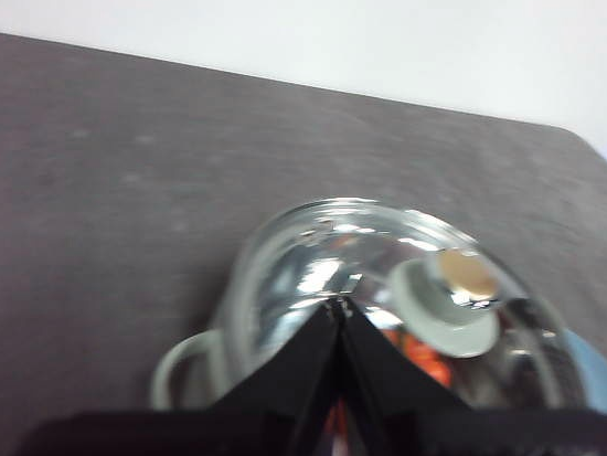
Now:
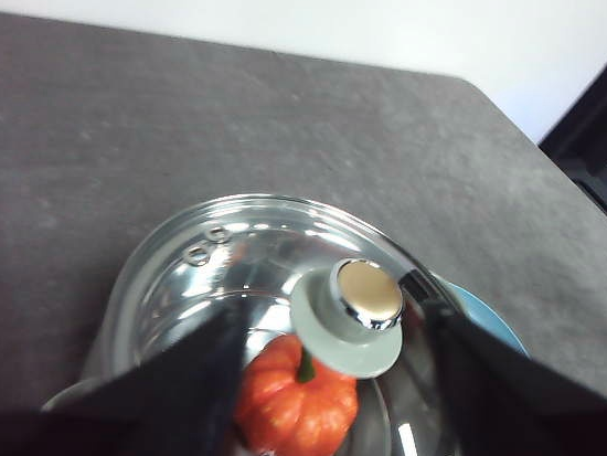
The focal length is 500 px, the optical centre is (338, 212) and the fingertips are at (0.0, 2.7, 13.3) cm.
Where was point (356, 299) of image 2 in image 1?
[452, 278]
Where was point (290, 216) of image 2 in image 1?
[389, 223]
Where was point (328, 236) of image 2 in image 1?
[423, 245]
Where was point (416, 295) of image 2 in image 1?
[509, 305]
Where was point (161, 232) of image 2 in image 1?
[280, 220]
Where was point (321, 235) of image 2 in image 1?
[417, 244]
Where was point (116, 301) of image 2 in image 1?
[242, 268]
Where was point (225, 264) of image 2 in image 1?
[329, 263]
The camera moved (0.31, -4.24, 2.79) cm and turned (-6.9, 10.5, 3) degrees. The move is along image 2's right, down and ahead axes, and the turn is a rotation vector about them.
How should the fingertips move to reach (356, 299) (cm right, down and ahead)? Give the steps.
In image 1: (452, 278)
Lens distortion: small
Without the rotation = (452, 278) rotated by (6.9, -10.5, -3) degrees = (360, 213)
Shift in y = 213 − 299 = -86 px
Pixels from centre = 213 − 212 = 1 px
Depth = (focal length × move down − pixels from centre × move ahead) ÷ shift = (500 × (-4.24) − 1 × 2.79) ÷ (-86) = (-2120 − 2.79) ÷ (-86) = -2122.79 ÷ (-86) = 24.7 cm
Right of the camera = (x − centre x) × depth ÷ focal length = (356 − 338) × 24.7 ÷ 500 = 0.9 cm
Down from the camera = (y − centre y) × depth ÷ focal length = (299 − 212) × 24.7 ÷ 500 = 4.3 cm
From the fingertips = (right, down, depth) − fingertips = (0.9, 4.3, 24.7) − (0.0, 2.7, 13.3) = (0.9, 1.6, 11.4) cm
Is that point where the fingertips would close? no
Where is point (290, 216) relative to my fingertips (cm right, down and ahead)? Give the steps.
In image 1: (389, 223)
Lens distortion: small
Without the rotation = (389, 223) rotated by (6.9, -10.5, -3) degrees = (296, 162)
Shift in y = 162 − 216 = -54 px
Pixels from centre = 162 − 212 = -50 px
Depth = (focal length × move down − pixels from centre × move ahead) ÷ shift = (500 × (-4.24) − (-50) × 2.79) ÷ (-54) = (-2120 − (-139.5)) ÷ (-54) = -1980.5 ÷ (-54) = 36.7 cm
Right of the camera = (x − centre x) × depth ÷ focal length = (290 − 338) × 36.7 ÷ 500 = -3.5 cm
Down from the camera = (y − centre y) × depth ÷ focal length = (216 − 212) × 36.7 ÷ 500 = 0.3 cm
From the fingertips = (right, down, depth) − fingertips = (-3.5, 0.3, 36.7) − (0.0, 2.7, 13.3) = (-3.5, -2.4, 23.4) cm
Is that point where the fingertips would close? no
